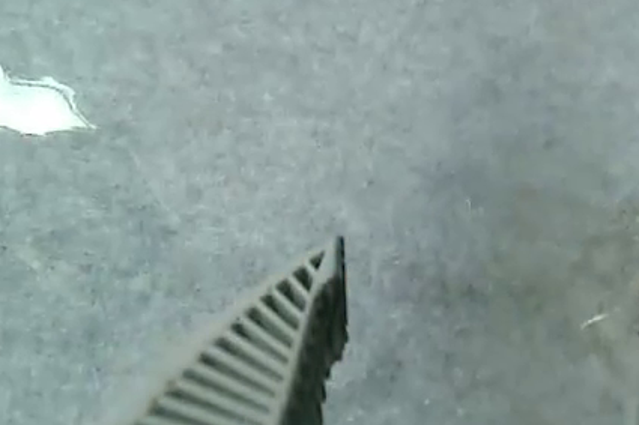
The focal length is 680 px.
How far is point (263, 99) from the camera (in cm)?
28.7
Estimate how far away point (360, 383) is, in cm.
25.7
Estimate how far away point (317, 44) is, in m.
0.30
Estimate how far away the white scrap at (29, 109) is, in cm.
29.0
